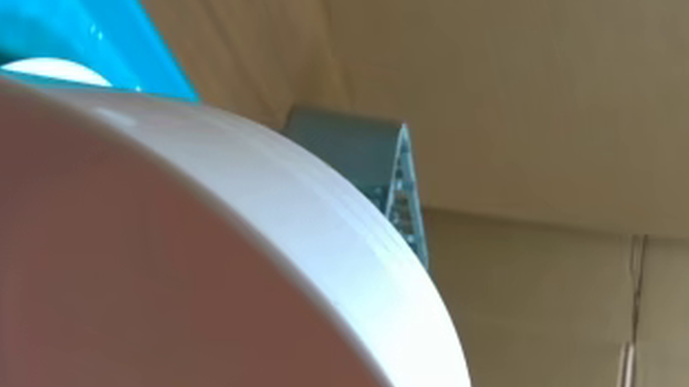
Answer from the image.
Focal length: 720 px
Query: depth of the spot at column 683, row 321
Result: 1.077 m
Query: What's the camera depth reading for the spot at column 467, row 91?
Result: 0.828 m
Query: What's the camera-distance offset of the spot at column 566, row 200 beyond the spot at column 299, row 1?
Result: 0.409 m
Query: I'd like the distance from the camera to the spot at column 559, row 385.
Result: 1.085 m
